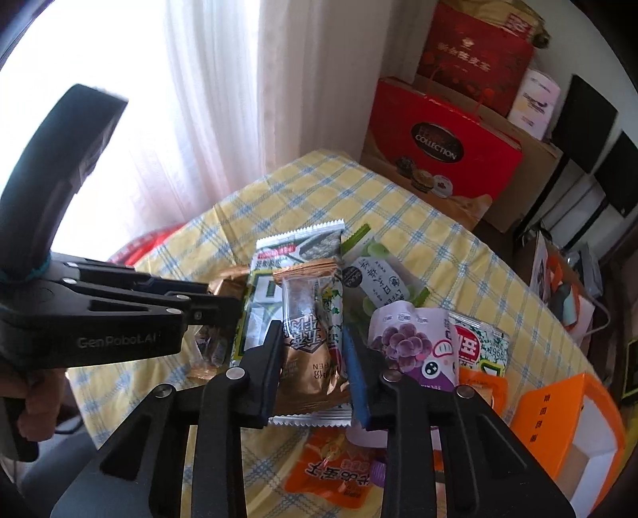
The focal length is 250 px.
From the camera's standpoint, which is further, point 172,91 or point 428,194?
point 428,194

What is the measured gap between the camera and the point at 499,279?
20.1cm

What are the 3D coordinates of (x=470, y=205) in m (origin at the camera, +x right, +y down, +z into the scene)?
(0.339, -0.127, 0.436)

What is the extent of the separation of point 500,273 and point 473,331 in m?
0.092

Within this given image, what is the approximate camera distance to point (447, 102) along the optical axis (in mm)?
358

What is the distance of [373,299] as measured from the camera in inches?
6.73

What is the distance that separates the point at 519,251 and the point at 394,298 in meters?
0.569

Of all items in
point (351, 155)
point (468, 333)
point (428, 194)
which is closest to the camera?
point (468, 333)

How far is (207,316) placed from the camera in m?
0.126

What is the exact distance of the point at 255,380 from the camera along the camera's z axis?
0.076m

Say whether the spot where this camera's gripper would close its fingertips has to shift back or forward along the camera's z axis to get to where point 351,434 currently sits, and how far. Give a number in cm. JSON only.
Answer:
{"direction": "back", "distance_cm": 2.2}

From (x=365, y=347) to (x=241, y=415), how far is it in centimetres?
5.7

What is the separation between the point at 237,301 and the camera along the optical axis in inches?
5.90

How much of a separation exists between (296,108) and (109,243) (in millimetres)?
400

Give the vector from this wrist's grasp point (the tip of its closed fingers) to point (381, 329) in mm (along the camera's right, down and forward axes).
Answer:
(42, 4, 17)

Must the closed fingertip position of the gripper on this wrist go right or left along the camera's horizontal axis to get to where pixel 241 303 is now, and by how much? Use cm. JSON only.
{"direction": "left", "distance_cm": 4.9}

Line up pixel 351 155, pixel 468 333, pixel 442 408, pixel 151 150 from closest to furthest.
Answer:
pixel 442 408, pixel 468 333, pixel 151 150, pixel 351 155

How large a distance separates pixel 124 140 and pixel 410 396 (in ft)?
1.344

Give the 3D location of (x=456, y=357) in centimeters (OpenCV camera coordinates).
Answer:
(9.5, 6.1, 13.4)

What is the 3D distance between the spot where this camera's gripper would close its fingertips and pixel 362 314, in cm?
4.8

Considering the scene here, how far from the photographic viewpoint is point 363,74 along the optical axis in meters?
0.284

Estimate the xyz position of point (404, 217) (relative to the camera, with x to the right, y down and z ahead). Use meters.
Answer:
(0.094, -0.048, 0.236)

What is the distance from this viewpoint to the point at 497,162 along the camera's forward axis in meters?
0.332

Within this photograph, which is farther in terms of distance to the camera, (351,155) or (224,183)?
(351,155)

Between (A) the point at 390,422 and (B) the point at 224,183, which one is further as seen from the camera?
(B) the point at 224,183

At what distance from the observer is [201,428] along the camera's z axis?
0.050 meters

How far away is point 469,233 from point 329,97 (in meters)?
0.257
